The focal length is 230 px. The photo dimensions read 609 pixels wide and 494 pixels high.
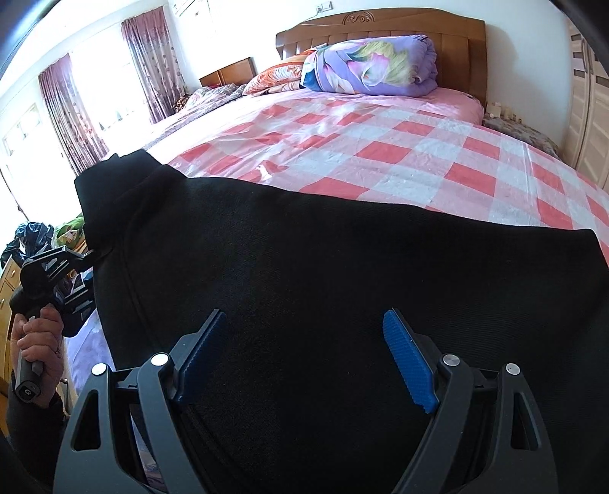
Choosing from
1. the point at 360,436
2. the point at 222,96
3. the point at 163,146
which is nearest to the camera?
the point at 360,436

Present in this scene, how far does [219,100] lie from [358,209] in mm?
2774

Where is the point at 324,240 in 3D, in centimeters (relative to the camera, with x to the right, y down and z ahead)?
(1.3, -0.8, 15.6)

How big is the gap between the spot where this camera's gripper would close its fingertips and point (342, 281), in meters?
0.030

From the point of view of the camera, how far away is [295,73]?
1.160 m

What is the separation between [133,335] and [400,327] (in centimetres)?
19.2

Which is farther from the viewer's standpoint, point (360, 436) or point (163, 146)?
point (163, 146)

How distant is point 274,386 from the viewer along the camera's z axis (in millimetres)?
105

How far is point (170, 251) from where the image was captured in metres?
0.195

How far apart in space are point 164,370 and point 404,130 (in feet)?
1.242

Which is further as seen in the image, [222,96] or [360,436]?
[222,96]

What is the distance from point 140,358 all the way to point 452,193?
302mm

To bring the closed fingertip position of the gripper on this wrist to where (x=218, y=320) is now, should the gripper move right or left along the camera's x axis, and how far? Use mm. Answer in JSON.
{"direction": "left", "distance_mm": 41}

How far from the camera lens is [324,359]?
0.109 m

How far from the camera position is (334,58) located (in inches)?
34.47

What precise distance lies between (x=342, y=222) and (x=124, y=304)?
204 millimetres

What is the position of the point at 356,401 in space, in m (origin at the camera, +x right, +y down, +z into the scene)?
(0.023, 0.068, 0.092)

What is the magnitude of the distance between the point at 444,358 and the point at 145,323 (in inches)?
7.76

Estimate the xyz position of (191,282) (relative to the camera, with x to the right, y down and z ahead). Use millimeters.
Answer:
(-88, 23, 166)

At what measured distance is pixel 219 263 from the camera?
170 mm

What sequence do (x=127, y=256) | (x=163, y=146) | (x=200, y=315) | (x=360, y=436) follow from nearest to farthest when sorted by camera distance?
(x=360, y=436) → (x=200, y=315) → (x=127, y=256) → (x=163, y=146)

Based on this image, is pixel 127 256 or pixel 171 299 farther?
pixel 127 256

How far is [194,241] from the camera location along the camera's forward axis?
19.5cm

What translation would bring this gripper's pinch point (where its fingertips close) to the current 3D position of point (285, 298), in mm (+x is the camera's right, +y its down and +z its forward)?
(-13, -10, 7)

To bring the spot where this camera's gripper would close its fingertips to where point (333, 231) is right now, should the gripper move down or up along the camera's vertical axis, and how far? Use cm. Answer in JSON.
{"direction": "up", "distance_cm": 5.1}

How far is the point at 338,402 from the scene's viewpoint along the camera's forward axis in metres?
0.093

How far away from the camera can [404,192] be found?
0.656ft
